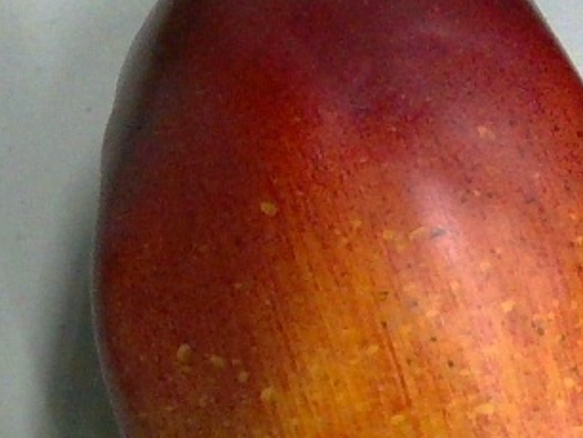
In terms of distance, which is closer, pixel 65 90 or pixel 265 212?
pixel 265 212

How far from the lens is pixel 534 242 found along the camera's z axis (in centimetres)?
6.5

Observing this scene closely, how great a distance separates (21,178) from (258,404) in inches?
3.29

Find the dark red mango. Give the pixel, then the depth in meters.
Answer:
(391, 362), 0.061 meters

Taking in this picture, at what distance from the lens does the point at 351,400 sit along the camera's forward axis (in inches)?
2.40

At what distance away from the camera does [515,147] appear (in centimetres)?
6.9

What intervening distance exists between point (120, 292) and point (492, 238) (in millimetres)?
35

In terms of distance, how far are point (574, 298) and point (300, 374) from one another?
0.080 feet

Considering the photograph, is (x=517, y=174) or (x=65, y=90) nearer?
(x=517, y=174)

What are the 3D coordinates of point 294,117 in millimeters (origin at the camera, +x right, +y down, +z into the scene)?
(0, -9, 70)

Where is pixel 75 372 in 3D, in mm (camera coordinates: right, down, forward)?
(-31, 22, 111)

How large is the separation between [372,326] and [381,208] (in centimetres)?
1.0

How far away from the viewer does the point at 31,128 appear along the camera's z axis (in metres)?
0.135

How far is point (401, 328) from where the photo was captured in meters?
0.062

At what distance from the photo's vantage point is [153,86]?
0.263ft

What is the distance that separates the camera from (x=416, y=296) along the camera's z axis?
6.2 cm

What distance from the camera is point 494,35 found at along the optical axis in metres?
0.075
